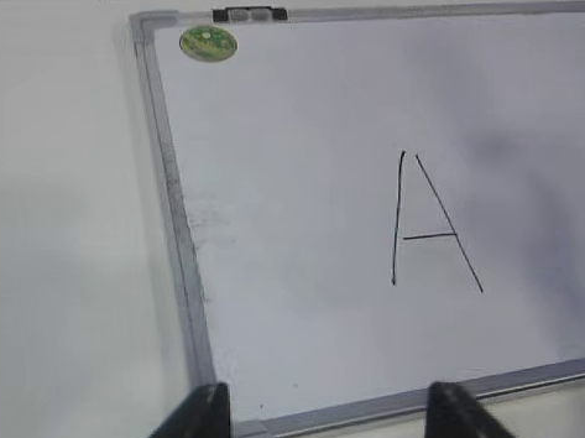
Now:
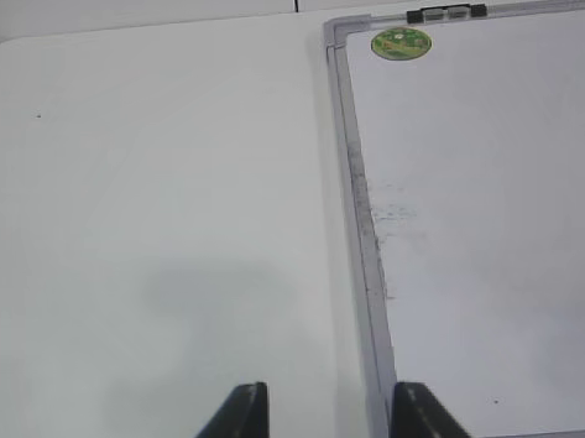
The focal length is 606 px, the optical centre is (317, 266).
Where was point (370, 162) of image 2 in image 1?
[184, 168]
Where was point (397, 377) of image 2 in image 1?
[215, 373]
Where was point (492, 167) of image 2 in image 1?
[293, 174]
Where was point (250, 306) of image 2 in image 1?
[74, 316]
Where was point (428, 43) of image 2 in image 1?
[234, 45]
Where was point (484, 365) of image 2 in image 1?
[286, 356]
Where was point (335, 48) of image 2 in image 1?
[144, 45]
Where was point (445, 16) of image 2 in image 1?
[249, 17]
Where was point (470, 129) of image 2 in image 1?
[274, 136]
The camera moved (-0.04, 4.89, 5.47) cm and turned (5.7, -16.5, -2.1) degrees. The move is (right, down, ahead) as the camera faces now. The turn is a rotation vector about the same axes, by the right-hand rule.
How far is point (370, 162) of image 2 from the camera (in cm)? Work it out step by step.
In image 1: (184, 168)
Lens distortion: small
Without the rotation = (184, 168) rotated by (-5.7, 16.5, 2.1) degrees = (364, 229)
Parallax in y = 229 - 162 = 67 px
Pixels from centre = 229 - 266 = -37 px
Depth = (focal length · move down - pixels from centre · move ahead) / parallax = (606 · 4.89 - (-37) · 5.47) / 67 = (2963.34 - (-202.39)) / 67 = 3165.73 / 67 = 47.2 cm
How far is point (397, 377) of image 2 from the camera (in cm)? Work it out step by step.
In image 1: (215, 373)
Lens distortion: small
Without the rotation = (215, 373) rotated by (-5.7, 16.5, 2.1) degrees = (386, 435)
Parallax in y = 435 - 377 = 58 px
Pixels from centre = 435 - 266 = 169 px
Depth = (focal length · move down - pixels from centre · move ahead) / parallax = (606 · 4.89 - 169 · 5.47) / 58 = (2963.34 - 924.43) / 58 = 2038.91 / 58 = 35.2 cm
